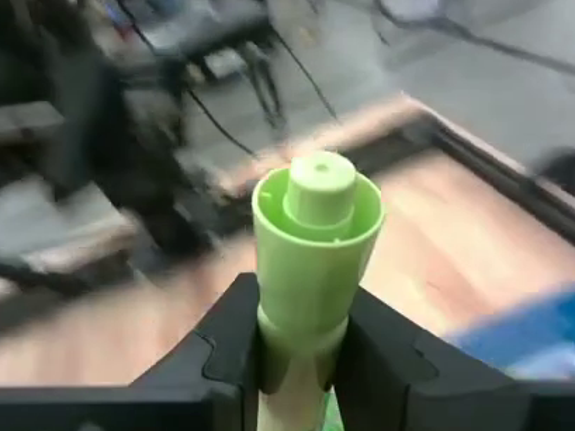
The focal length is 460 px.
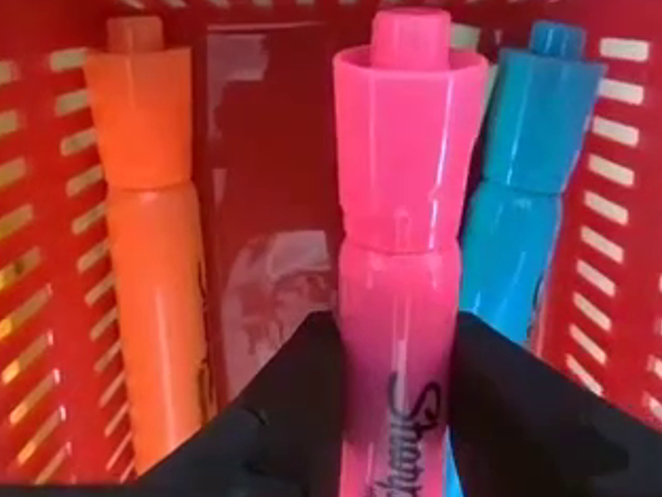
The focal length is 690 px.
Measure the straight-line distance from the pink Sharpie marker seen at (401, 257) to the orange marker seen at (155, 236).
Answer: About 5.3 centimeters
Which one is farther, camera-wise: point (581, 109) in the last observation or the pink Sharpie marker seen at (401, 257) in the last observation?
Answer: Point (581, 109) in the last observation
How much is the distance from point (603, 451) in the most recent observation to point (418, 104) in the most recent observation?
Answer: About 4.2 centimeters
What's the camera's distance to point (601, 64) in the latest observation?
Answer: About 11.7 centimeters
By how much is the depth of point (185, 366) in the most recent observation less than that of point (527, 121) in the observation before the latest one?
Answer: 195.3 centimeters
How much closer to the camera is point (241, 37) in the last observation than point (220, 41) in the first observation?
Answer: 81.3 centimeters
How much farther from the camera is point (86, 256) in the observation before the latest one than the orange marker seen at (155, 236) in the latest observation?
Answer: 50.5 centimeters
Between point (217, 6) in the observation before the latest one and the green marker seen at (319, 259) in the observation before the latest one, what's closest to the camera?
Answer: The green marker seen at (319, 259) in the observation before the latest one
